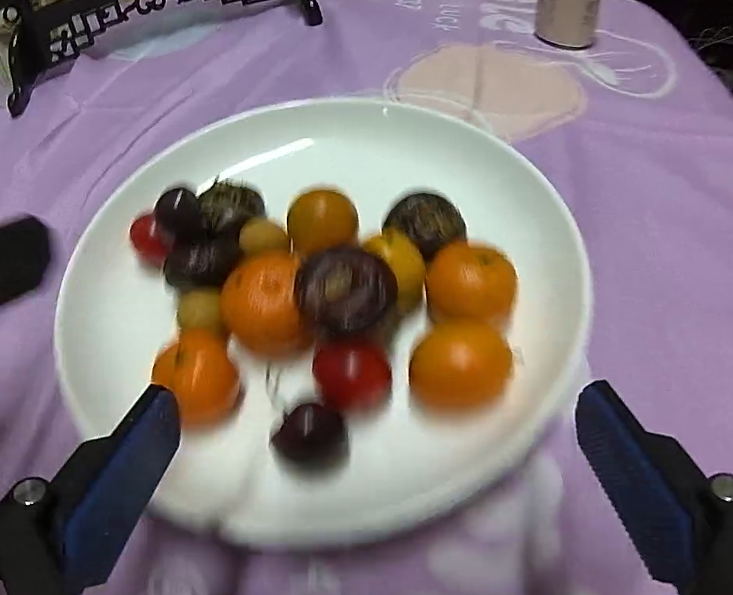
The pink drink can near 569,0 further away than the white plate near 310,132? yes
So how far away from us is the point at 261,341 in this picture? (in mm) 198 millimeters
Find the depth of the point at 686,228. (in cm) 24.3 centimeters
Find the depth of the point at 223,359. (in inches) 7.4 inches
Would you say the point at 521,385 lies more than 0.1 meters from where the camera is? yes
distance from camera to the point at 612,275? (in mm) 230 millimeters
